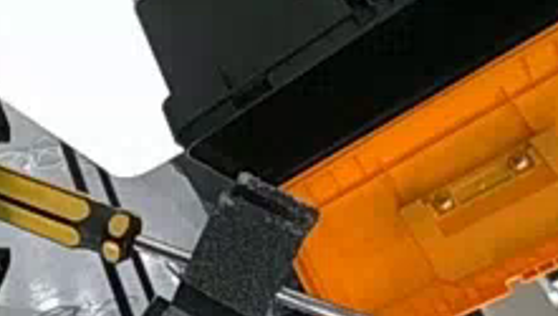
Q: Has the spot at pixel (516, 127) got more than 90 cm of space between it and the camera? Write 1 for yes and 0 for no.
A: 0
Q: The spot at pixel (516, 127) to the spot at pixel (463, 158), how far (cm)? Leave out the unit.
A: 4.9
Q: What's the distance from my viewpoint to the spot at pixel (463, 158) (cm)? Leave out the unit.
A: 53.7
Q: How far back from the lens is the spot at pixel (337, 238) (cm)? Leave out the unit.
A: 54.6
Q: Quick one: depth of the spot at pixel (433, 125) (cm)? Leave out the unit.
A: 54.7
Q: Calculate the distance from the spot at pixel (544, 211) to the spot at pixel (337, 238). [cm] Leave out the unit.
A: 17.3
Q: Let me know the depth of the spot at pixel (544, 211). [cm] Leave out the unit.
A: 49.2
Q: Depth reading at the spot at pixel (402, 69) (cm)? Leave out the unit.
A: 51.8
